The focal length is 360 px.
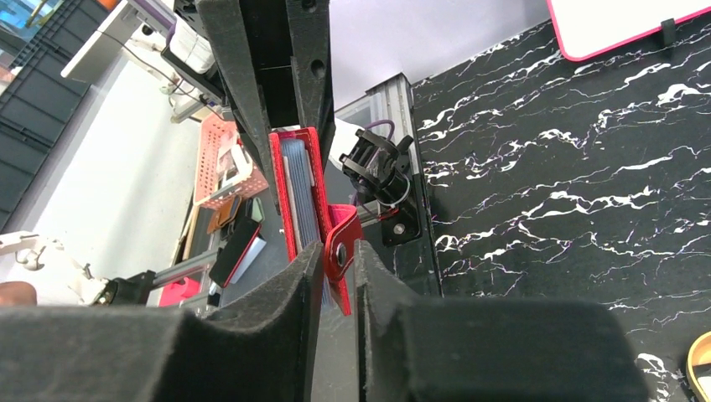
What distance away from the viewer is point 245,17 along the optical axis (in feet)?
0.637

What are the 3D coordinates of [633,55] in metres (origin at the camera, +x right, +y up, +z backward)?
(0.405, 0.218, -0.526)

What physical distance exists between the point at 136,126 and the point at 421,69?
7.553ft

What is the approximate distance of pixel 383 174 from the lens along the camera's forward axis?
0.548 meters

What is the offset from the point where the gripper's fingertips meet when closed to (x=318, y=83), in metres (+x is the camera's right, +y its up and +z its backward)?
(-0.014, 0.087, -0.058)

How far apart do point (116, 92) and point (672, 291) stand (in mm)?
2897

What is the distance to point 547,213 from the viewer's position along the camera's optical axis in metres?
0.489

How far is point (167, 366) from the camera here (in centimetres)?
3.5

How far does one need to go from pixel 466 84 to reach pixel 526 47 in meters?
0.118

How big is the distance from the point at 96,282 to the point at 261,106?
965 millimetres

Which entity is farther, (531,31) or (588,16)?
(531,31)

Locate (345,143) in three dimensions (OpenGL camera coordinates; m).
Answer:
(-0.016, 0.093, -0.552)

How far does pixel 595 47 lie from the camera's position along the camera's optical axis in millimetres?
533

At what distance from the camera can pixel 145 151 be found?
2408 millimetres

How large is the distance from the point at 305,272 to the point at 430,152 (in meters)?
0.584

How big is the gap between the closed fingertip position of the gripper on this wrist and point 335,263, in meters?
0.007

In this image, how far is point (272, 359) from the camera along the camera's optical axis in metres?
0.063

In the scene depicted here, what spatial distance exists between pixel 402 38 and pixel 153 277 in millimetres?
857

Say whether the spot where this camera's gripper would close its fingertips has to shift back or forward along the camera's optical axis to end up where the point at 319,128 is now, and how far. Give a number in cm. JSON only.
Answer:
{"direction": "forward", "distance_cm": 6.4}

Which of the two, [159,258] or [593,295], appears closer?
[593,295]

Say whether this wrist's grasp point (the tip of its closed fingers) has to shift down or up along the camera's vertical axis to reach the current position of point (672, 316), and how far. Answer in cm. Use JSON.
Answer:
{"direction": "down", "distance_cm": 9.8}

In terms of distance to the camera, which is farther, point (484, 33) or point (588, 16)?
point (484, 33)

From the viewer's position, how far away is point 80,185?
2004mm

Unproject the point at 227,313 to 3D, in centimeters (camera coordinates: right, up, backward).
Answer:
(-2.6, -2.2, -7.3)

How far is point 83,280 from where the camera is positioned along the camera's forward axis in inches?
36.21

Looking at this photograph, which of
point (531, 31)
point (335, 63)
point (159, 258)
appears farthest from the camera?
point (159, 258)

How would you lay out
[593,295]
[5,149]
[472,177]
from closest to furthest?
[593,295], [472,177], [5,149]
